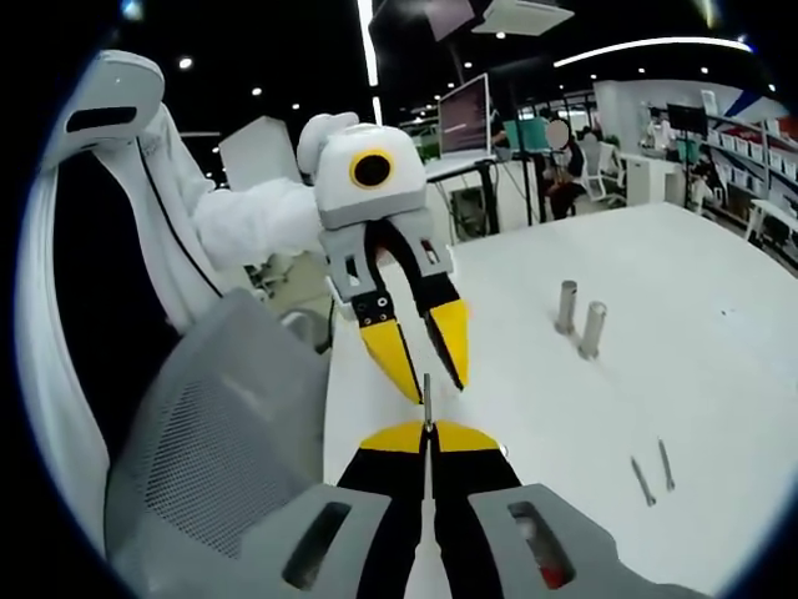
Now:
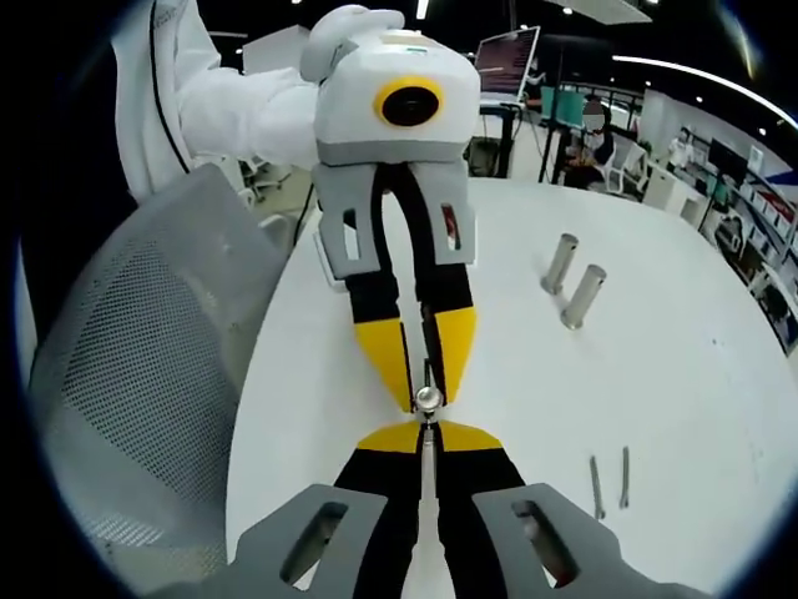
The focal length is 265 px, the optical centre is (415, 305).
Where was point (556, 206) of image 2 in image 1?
[549, 245]
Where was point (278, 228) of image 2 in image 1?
[300, 323]
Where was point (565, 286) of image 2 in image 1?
[576, 325]
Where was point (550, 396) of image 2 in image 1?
[583, 422]
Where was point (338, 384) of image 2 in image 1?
hidden
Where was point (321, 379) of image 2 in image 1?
hidden
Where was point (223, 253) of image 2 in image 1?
[268, 365]
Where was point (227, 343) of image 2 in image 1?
[291, 444]
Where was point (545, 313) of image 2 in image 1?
[563, 352]
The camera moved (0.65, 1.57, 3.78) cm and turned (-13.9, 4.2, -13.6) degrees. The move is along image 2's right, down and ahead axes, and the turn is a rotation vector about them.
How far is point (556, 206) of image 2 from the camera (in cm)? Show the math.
Match in image 1: (549, 245)
Lens distortion: too large to triangulate
Estimated depth ~ 42.7 cm
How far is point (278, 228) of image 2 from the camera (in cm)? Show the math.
Match in image 1: (300, 323)
Lens distortion: too large to triangulate
Estimated depth ~ 80.9 cm
